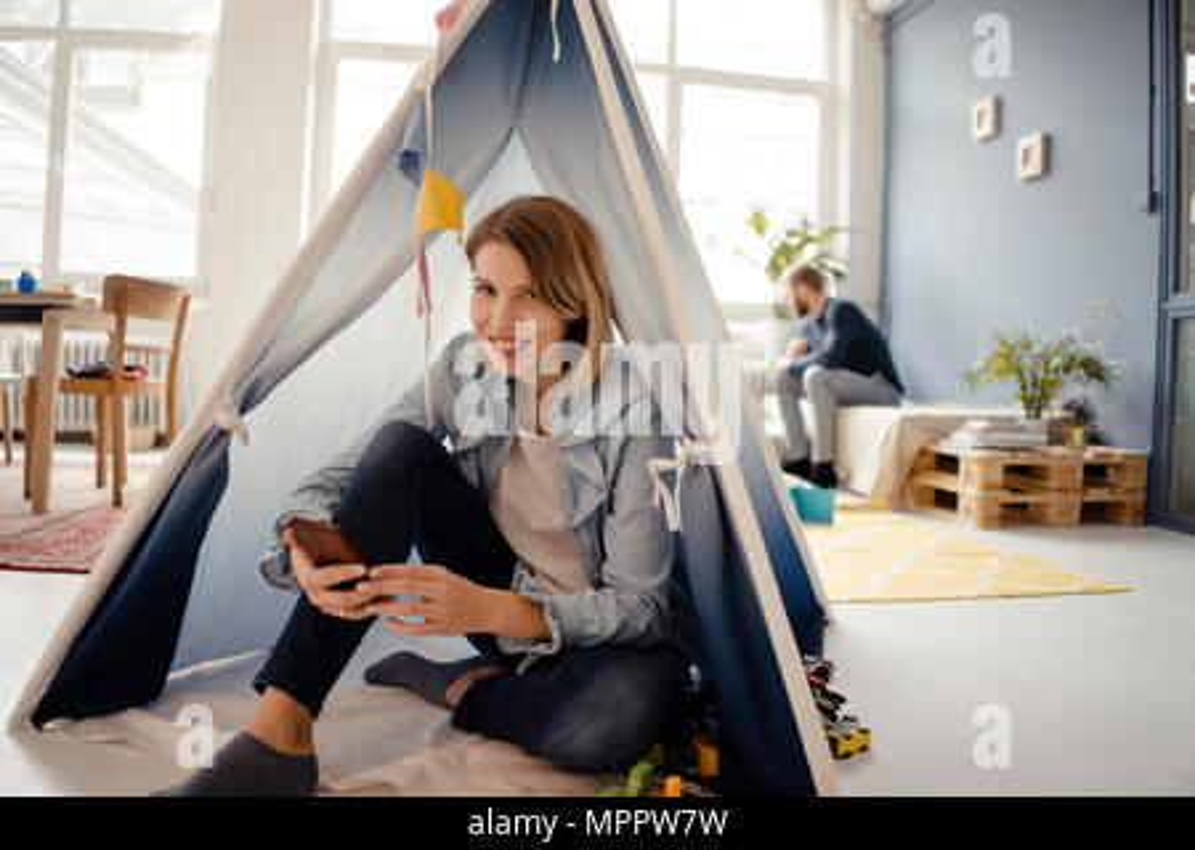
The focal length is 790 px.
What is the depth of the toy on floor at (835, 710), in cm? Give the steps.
Opposite edges: (822, 658), (854, 757)
True size ≈ 13.9 cm
Size in pixels = √((854 - 822)² + (757 - 658)²) = 104 px
Distance from the camera = focal length · true size / size in pixels = 790 · 13.9 / 104 = 105.6 cm
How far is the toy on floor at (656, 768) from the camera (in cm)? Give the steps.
Opposite edges: (603, 792), (715, 791)
True size ≈ 13.5 cm
Size in pixels = √((715 - 603)² + (792 - 791)²) = 112 px
Distance from the camera = focal length · true size / size in pixels = 790 · 13.5 / 112 = 95.2 cm
